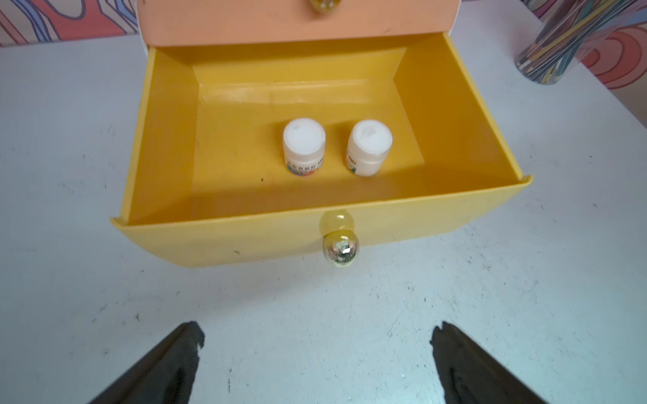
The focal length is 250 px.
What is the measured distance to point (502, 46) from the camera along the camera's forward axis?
49.9 centimetres

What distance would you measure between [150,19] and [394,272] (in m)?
0.295

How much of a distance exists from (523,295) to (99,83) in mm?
612

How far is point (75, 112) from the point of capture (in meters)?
0.322

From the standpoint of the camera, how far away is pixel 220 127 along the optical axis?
0.750ft

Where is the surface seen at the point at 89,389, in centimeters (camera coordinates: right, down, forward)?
(-20.7, 15.5, 21.9)

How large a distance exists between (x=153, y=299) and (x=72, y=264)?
0.094 meters

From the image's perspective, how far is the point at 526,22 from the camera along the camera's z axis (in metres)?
0.544

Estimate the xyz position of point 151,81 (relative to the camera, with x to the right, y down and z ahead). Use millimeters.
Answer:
(-104, -68, 147)

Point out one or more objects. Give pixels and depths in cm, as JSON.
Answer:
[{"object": "yellow drawer", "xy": [226, 243], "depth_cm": 14.7}, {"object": "knob", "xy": [340, 253], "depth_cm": 15.4}]

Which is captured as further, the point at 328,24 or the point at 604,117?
the point at 604,117

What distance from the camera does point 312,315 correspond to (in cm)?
26.6

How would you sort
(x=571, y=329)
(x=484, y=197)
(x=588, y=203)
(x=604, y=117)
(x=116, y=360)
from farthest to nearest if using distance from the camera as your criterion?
(x=604, y=117) → (x=588, y=203) → (x=571, y=329) → (x=116, y=360) → (x=484, y=197)

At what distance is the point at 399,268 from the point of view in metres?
0.297

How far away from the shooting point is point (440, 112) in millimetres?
213

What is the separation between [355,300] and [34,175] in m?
0.397

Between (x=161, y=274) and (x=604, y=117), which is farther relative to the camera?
(x=604, y=117)

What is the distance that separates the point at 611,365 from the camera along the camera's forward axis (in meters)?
0.285
